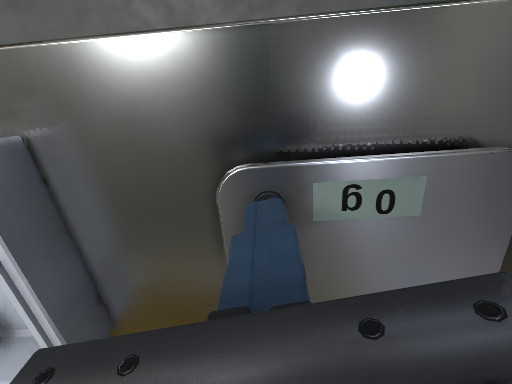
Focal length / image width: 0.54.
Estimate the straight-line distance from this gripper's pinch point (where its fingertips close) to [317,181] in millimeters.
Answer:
33

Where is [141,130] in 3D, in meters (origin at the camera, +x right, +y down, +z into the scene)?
(-0.066, -0.036, 0.165)

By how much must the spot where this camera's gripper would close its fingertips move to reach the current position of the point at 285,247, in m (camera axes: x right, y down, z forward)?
(0.005, 0.008, -0.047)

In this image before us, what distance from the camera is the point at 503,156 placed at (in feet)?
0.480

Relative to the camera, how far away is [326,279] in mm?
182

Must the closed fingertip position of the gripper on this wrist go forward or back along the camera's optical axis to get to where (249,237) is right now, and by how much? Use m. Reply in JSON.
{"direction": "back", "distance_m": 0.036}

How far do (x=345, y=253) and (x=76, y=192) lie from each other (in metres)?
0.174

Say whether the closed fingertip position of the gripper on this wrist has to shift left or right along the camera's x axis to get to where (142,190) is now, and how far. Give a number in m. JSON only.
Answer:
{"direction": "left", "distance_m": 0.078}

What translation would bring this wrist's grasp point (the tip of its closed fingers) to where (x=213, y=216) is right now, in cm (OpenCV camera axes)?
(-3.4, 0.3, 3.5)

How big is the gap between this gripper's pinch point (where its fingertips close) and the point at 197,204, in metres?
0.054

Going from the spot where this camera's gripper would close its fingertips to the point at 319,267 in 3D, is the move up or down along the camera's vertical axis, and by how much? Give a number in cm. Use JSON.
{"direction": "down", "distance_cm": 3.5}

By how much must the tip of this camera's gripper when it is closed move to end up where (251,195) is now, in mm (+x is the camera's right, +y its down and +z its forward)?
(-9, -11, 8)

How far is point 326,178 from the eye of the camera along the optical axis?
0.506 ft

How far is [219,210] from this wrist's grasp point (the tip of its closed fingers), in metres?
0.030

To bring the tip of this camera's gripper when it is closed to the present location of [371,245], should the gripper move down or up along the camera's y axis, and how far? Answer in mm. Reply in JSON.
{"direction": "down", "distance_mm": 19}

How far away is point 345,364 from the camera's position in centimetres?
4.9

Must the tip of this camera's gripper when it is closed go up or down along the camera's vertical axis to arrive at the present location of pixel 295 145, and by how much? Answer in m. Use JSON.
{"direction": "up", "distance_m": 0.040}

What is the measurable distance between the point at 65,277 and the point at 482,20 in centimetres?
27.5

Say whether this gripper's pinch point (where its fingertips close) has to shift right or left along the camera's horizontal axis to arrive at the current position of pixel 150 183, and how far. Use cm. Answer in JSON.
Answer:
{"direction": "left", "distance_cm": 7.2}

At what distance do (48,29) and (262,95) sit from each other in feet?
3.249
